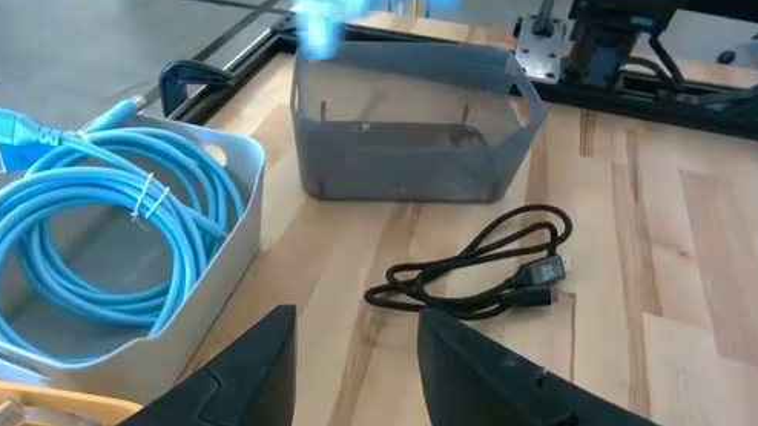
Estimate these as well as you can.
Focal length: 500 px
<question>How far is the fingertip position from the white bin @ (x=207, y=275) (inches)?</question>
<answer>About 7.9 inches.</answer>
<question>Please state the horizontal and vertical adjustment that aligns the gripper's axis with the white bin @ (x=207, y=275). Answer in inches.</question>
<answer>2.9 inches left, 2.5 inches down.</answer>
